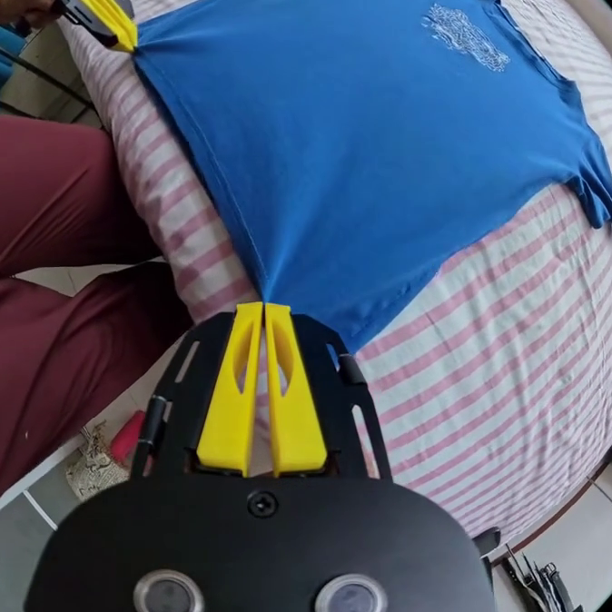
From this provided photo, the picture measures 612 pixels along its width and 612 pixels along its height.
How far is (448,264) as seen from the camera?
256mm

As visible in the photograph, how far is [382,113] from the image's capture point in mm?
227

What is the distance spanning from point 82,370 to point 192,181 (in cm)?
26.7

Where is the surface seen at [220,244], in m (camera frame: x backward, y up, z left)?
(-0.232, 0.060, 0.082)

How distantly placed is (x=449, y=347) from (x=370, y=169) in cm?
20.4

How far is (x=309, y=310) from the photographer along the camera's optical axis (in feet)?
0.788

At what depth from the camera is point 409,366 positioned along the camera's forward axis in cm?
25.8

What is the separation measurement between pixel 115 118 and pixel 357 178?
33.4cm

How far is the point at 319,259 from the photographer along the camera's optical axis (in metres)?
0.239

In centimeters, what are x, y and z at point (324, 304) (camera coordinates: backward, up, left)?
(-24.1, 0.1, -1.8)

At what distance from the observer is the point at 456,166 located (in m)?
0.235

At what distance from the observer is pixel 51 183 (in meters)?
0.173

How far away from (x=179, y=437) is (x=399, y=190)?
269mm

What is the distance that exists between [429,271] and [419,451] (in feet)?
0.689

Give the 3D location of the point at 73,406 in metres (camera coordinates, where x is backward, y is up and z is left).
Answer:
(-0.211, -0.128, 0.282)

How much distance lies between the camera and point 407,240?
24.2 cm

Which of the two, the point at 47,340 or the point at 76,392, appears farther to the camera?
the point at 76,392

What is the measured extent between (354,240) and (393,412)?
187 mm

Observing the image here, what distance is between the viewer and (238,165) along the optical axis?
0.735ft
